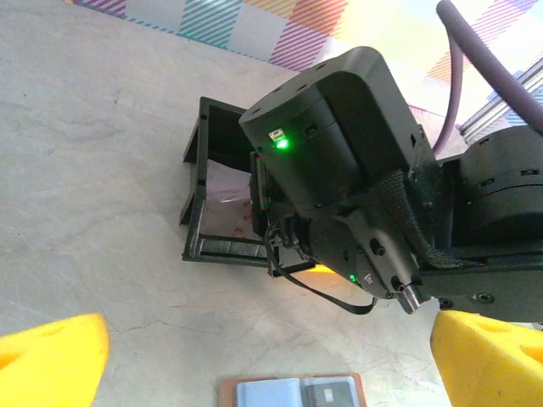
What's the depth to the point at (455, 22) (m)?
Close to 0.134 m.

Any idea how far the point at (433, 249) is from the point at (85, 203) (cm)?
I'd say 32.3 cm.

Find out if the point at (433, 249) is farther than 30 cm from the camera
Nope

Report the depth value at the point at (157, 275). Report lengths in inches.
The camera is 13.0 in from the point at (157, 275).

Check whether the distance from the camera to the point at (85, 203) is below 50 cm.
Yep

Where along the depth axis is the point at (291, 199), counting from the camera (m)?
I'd estimate 0.172 m.

